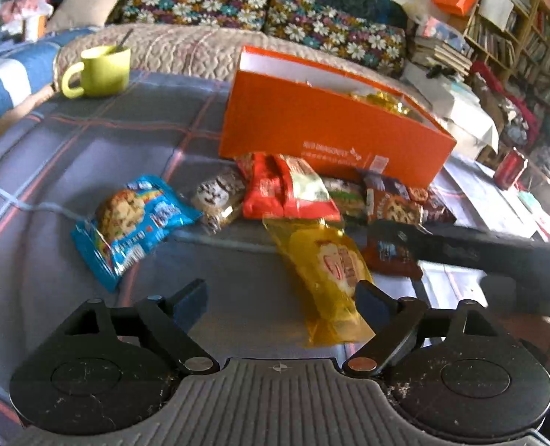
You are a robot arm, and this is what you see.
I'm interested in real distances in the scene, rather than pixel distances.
how far the point at 408,376 from the point at 257,32
Answer in a sentence.

The actual distance between the point at 408,376 and the point at 257,32 is close to 134.0 centimetres.

how far past the point at 408,376 is the point at 480,210, depth-wise
Answer in a sentence.

The difference in camera distance, the point at 480,210 minus the point at 408,376, is 35.1 centimetres.

Kindly provide the distance between the point at 346,299 and the point at 236,156. Answer in a sentence.

The distance from the point at 346,299 to the point at 236,156 is 19.8 centimetres.

